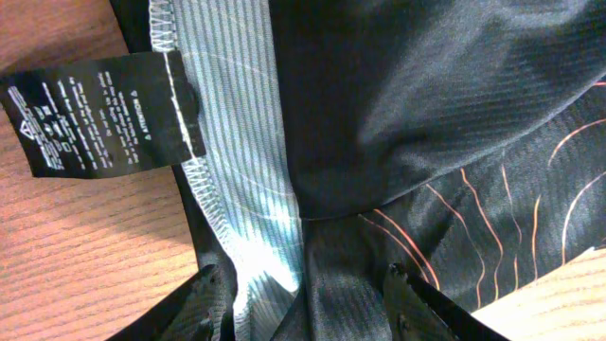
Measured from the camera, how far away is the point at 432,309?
6.4cm

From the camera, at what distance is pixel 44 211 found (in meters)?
0.11

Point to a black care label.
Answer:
(95,118)

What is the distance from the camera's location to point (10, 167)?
102 mm

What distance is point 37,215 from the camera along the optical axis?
10.8cm

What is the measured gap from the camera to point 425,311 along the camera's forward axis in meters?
0.07
